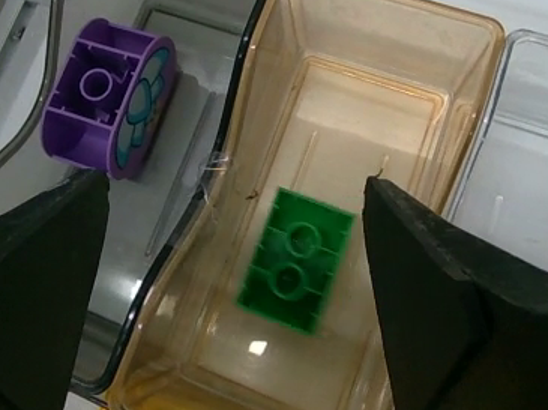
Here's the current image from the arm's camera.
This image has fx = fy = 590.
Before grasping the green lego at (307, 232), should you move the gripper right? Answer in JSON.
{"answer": true}
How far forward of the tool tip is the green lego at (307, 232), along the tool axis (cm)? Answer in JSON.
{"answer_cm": 3}
